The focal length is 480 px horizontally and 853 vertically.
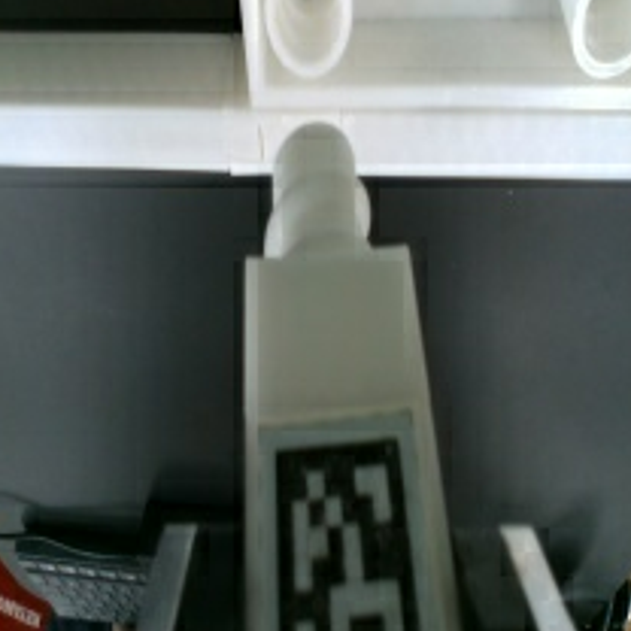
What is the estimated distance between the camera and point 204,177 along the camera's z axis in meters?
0.261

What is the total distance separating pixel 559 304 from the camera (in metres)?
0.297

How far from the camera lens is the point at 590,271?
0.925 feet

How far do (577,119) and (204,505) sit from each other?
0.366 meters

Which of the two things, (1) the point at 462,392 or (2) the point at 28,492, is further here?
(2) the point at 28,492

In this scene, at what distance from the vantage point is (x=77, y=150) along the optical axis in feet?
0.720

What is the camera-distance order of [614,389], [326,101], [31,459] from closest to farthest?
[326,101], [614,389], [31,459]

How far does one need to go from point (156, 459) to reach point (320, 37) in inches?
11.77

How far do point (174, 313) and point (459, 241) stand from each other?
0.184 metres

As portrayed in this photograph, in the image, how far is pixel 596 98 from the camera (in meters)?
0.193

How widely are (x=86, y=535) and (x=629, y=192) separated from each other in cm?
49.9

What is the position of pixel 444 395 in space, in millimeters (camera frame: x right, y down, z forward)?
(94, 33, 350)

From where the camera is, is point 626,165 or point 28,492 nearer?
point 626,165

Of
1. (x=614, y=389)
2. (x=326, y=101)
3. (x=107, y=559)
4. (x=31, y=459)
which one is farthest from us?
(x=107, y=559)

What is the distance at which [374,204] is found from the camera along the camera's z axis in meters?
0.264

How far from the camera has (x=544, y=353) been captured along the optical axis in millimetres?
320

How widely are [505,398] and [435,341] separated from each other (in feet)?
0.221

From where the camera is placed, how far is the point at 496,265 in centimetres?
28.3

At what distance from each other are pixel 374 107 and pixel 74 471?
1.186 ft

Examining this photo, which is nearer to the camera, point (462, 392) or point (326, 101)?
point (326, 101)

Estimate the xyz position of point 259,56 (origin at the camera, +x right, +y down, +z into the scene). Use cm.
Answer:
(-2.3, -5.9, 19.3)

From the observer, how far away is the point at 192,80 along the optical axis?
0.704 ft

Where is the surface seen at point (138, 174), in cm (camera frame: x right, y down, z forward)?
(-9.7, -4.4, 26.2)
